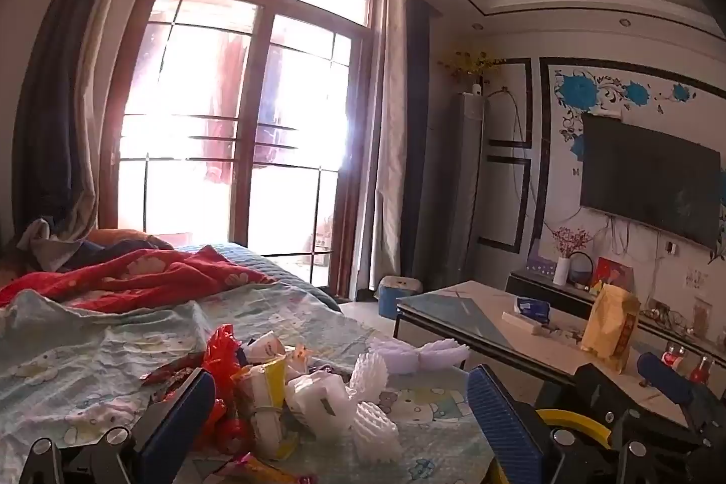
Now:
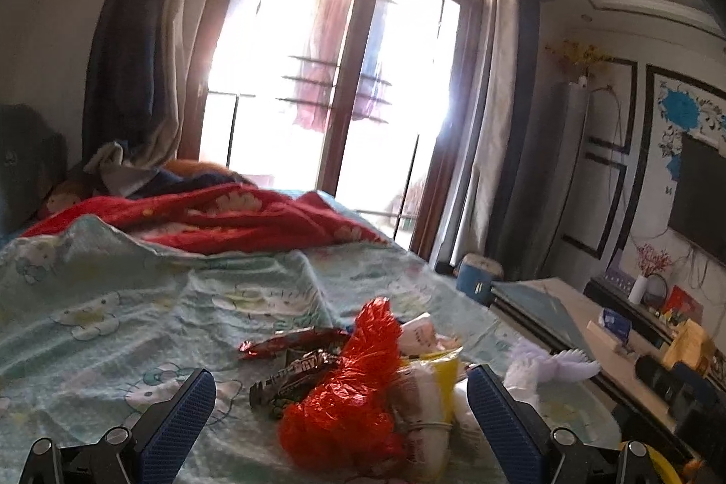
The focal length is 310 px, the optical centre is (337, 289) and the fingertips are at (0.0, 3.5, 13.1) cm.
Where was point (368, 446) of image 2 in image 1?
[218, 429]
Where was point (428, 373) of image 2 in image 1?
[260, 372]
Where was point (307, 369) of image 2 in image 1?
[176, 382]
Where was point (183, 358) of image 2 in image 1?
[103, 389]
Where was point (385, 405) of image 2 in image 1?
[229, 399]
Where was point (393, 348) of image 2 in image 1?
[229, 356]
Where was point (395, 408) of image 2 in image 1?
[239, 401]
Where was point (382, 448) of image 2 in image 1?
[228, 429]
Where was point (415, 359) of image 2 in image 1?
[256, 365]
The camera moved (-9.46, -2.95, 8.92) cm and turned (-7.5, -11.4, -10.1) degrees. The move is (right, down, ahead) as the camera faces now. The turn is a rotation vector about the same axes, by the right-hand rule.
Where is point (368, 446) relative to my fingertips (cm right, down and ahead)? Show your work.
In image 1: (218, 429)
Lens distortion: too large to triangulate
Depth by eye ≈ 16.7 cm
Right of the camera ≈ 1.8 cm
Down from the camera ≈ 9.4 cm
Offset = (right, down, depth) - fingertips = (1.8, 9.4, 16.7) - (0.0, 3.5, 13.1) = (1.8, 5.9, 3.6) cm
Would closing now pinch that exact spot? no
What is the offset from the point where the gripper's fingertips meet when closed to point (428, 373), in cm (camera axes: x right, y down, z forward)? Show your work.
In image 1: (260, 372)
Lens distortion: too large to triangulate
Depth by eye ≈ 22.1 cm
Right of the camera ≈ 6.9 cm
Down from the camera ≈ 6.3 cm
Offset = (right, down, depth) - fingertips = (6.9, 6.3, 22.1) - (0.0, 3.5, 13.1) = (6.9, 2.8, 9.0) cm
Would closing now pinch that exact spot? no
